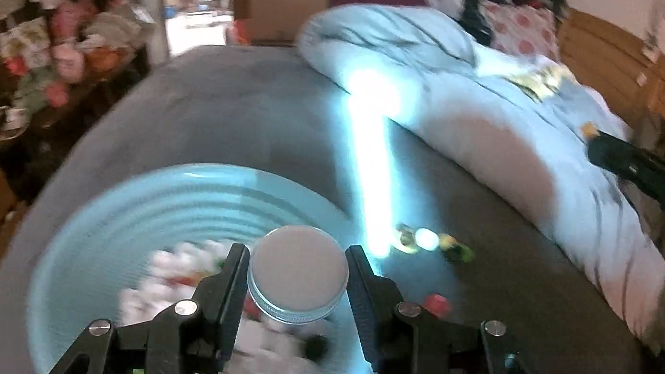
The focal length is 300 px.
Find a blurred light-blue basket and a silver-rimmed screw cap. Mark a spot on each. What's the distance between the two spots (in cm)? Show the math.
Blurred light-blue basket: at (74, 243), depth ≈ 26.6 cm
Silver-rimmed screw cap: at (299, 274), depth ≈ 10.4 cm
Offset across the image ≈ 25.9 cm
Depth offset = 26.6 - 10.4 = 16.2 cm
Straight-line distance = sqrt(offset across the image^2 + depth offset^2) = sqrt(25.9^2 + 16.2^2) = 30.5 cm
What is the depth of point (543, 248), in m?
0.421
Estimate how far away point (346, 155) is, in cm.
61.2
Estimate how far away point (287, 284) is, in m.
0.102
